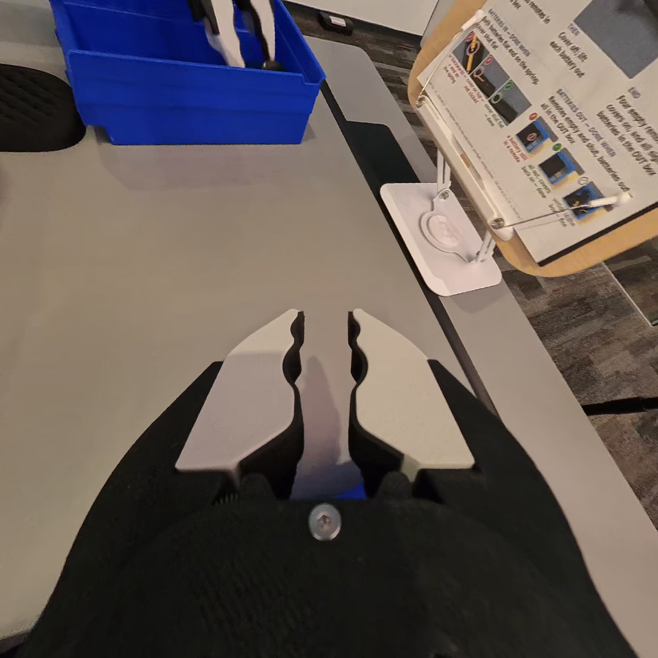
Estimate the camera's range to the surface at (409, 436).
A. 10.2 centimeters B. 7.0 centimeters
B.
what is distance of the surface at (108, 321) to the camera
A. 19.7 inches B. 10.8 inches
B.
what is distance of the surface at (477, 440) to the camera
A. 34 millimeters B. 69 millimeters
B.
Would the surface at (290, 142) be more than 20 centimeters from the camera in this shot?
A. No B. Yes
B.
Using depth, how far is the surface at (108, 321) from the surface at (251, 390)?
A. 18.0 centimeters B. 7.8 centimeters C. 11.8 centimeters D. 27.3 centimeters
D.
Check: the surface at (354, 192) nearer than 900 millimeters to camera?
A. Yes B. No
A.
